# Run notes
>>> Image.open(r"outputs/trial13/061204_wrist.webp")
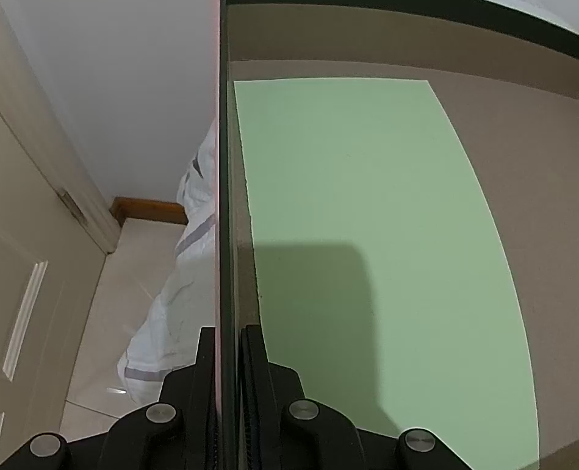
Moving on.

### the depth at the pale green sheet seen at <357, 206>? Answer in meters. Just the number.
0.175

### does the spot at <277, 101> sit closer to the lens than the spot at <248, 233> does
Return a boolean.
false

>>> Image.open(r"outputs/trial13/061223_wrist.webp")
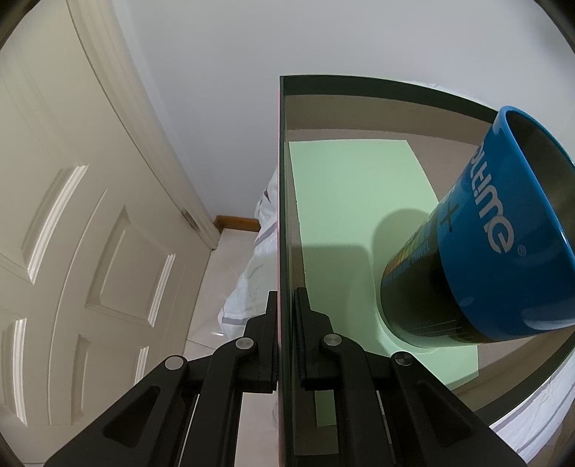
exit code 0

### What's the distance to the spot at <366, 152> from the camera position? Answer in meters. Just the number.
0.204

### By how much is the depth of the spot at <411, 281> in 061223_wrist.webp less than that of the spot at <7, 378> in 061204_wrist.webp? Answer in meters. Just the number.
0.518

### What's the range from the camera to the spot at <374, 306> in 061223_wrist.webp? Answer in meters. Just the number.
0.143

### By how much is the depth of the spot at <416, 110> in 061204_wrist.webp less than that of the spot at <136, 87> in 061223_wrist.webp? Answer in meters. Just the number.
0.281

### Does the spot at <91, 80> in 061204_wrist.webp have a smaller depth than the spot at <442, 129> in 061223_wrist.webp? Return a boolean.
false

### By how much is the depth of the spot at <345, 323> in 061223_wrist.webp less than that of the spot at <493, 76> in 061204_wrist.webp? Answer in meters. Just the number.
0.092

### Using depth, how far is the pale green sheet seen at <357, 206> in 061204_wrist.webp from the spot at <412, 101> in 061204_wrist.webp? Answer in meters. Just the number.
0.090

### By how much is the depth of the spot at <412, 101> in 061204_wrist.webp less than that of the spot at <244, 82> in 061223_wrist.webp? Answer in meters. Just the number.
0.299

